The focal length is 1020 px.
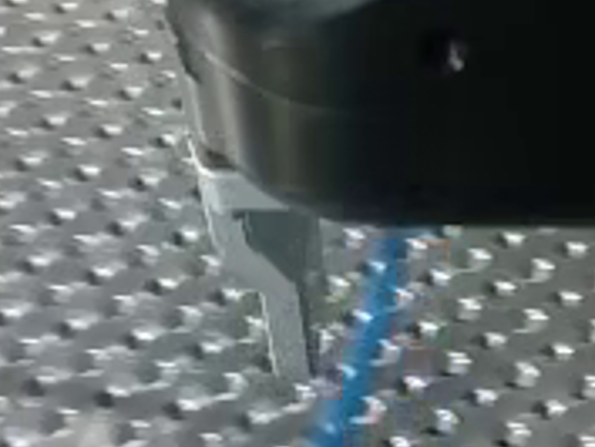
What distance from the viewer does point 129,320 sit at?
306mm

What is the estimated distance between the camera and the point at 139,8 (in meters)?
0.406

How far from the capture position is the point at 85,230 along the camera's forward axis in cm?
33.1

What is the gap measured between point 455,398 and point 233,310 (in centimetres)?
7.1

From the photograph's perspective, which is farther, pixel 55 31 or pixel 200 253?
pixel 55 31

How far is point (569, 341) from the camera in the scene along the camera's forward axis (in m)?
0.290

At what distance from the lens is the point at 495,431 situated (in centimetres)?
27.4

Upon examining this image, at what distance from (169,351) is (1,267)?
0.205ft

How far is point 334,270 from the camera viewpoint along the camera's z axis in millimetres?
314

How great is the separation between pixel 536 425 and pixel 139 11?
0.226 metres

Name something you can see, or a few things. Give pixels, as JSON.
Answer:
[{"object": "blue cable", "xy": [347, 381]}]

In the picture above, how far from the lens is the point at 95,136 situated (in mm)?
360

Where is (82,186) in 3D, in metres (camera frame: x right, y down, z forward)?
(-0.069, -0.012, 0.344)

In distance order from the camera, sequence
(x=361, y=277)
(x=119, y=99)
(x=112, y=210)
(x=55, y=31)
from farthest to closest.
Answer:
(x=55, y=31), (x=119, y=99), (x=112, y=210), (x=361, y=277)

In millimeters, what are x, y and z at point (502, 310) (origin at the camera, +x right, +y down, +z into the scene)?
(61, 26, 299)

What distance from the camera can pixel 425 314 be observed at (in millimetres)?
301

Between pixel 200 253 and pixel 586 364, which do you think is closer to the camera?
pixel 586 364
